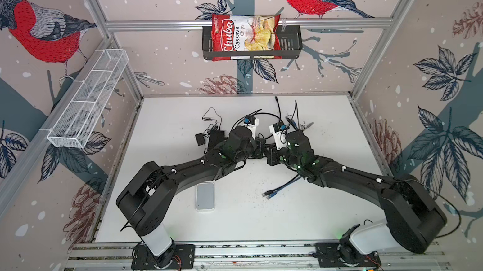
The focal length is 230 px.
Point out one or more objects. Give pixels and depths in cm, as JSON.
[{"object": "blue ethernet cable", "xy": [272, 194], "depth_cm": 87.8}, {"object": "thin black power cord", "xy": [212, 107], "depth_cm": 114.3}, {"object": "white grey flat device", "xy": [205, 193], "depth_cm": 87.2}, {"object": "black power adapter", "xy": [200, 137], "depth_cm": 105.7}, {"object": "red cassava chips bag", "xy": [258, 32], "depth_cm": 90.1}]
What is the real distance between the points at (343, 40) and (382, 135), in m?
0.48
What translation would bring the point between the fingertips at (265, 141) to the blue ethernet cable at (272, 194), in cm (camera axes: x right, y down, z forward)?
2.8, 20.9, 1.0
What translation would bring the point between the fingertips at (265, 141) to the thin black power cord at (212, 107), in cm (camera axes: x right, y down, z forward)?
-23.2, -14.1, 27.6
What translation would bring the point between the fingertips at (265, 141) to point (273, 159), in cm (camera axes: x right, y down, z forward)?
1.8, 5.1, -8.9
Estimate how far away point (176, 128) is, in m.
1.10
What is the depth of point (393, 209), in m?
0.44
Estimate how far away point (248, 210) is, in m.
0.85
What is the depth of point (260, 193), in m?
0.89
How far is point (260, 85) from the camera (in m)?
1.26
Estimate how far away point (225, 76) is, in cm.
121.6
